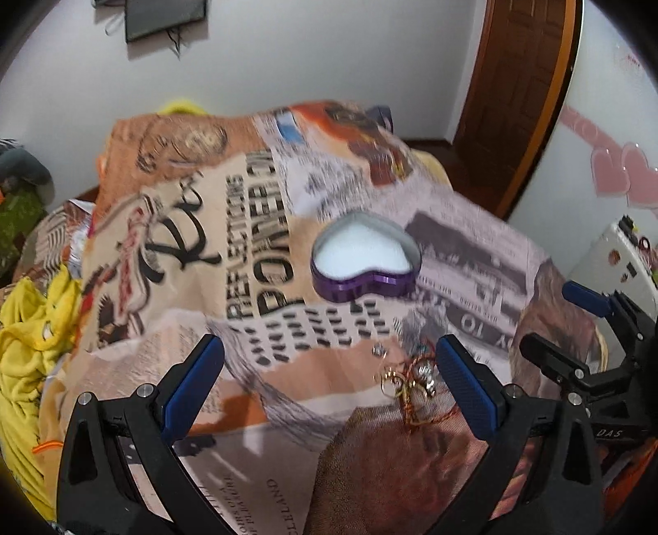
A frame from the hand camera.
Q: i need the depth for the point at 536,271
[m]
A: About 0.256 metres.
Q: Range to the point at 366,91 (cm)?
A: About 131.8 centimetres.
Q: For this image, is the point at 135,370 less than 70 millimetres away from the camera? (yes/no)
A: No.
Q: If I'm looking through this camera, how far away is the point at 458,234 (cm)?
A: About 28.5 centimetres.
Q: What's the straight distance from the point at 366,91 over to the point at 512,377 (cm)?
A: About 166.4 centimetres.
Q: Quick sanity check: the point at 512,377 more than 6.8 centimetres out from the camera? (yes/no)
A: Yes.
